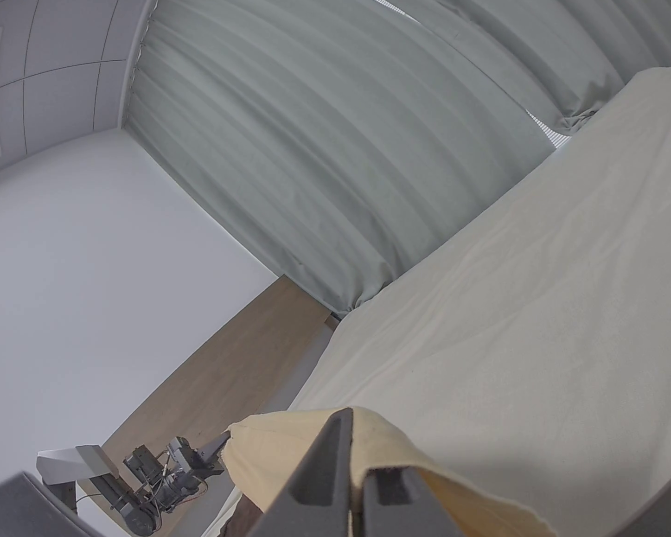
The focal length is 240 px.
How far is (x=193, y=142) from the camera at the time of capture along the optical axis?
4.368ft

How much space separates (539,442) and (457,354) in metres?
0.23

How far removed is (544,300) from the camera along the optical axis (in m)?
0.29

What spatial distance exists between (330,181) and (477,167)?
0.67 meters

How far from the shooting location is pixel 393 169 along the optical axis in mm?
987

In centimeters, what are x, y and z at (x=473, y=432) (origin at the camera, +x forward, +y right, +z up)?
(23.7, 17.5, -20.9)

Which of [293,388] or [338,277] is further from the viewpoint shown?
[338,277]

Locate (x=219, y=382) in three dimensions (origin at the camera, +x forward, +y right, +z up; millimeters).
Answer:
(944, -521, -492)

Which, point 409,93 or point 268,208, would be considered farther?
point 268,208

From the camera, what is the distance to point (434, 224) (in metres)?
1.03

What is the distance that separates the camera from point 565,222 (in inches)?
14.23

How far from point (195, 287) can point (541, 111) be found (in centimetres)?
178.8

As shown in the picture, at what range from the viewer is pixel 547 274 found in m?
0.32

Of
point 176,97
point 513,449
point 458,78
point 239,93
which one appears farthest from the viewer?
point 176,97

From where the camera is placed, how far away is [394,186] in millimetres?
1024

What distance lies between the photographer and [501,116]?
0.69m

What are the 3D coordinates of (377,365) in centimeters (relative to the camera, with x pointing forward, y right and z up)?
(62.8, 11.4, -26.9)

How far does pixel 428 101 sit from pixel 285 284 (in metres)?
1.21

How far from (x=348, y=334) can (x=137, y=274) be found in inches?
45.88

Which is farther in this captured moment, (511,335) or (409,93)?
(409,93)

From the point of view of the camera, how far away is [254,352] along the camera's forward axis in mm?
1117

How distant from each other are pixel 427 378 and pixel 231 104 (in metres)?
1.48

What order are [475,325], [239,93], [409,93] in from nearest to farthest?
[475,325] < [409,93] < [239,93]
